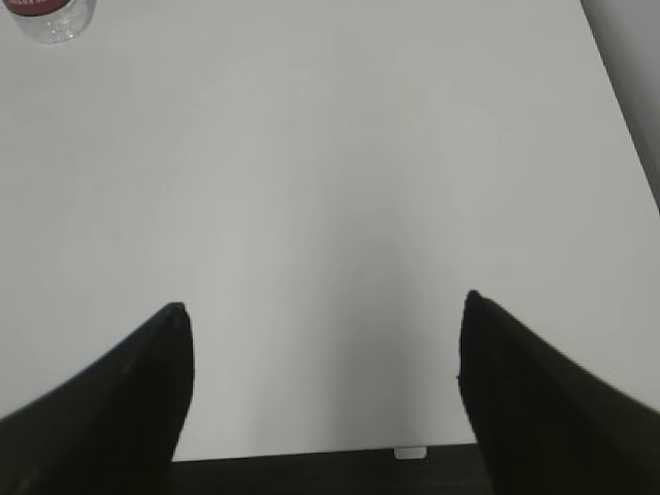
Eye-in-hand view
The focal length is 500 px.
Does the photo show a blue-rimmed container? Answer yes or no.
No.
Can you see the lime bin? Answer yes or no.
No.
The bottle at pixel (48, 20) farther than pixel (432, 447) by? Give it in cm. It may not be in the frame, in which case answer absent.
Around 14.0 cm.
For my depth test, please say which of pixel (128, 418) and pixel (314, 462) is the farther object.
Pixel (314, 462).
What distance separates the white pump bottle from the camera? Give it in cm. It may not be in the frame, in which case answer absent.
absent
